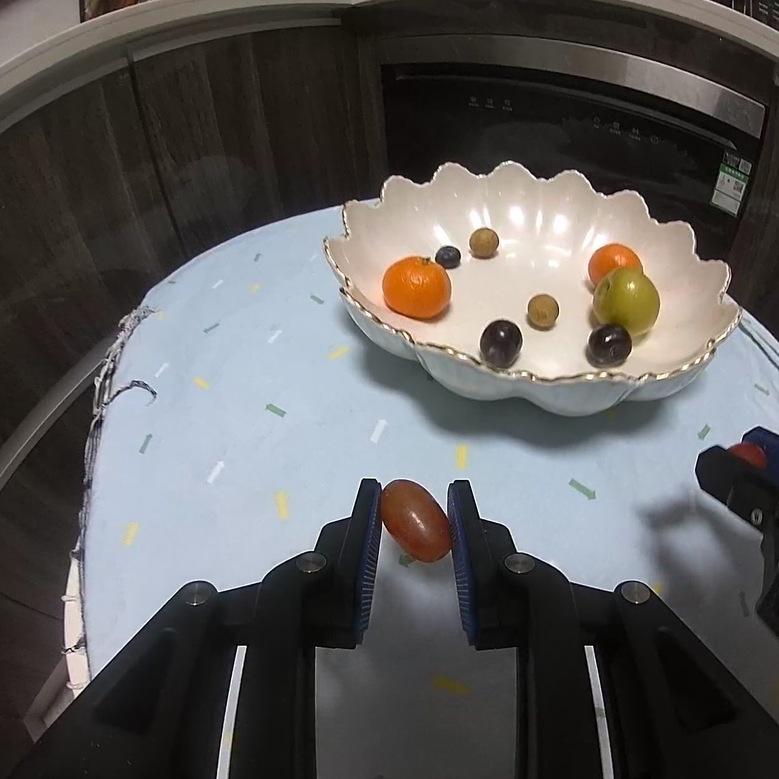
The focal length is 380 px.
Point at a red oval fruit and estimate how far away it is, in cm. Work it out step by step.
Position in the image: (413, 516)
Opposite edges: (386, 485), (444, 555)
Size in pixels = √((444 − 386)² + (555 − 485)²) = 91 px
Actual size ≈ 2.8 cm
Depth = focal length × actual size / size in pixels = 380 × 2.8 / 91 = 11.7 cm
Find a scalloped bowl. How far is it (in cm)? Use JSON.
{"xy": [551, 224], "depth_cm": 31.7}
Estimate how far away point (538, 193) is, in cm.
31.7
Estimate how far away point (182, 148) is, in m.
0.339
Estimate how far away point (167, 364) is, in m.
0.250
